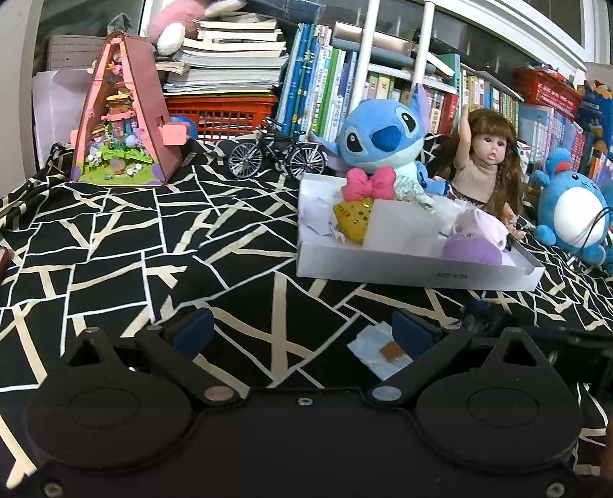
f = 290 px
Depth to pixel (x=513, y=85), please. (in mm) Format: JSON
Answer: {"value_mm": 569}
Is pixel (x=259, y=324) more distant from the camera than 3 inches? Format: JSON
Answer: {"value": true}
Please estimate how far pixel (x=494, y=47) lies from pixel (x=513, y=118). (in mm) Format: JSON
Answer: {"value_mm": 304}
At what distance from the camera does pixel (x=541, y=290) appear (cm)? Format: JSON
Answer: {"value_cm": 29.4}
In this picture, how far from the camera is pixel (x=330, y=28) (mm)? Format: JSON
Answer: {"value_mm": 428}
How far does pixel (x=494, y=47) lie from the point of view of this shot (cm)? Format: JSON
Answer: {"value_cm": 58.5}
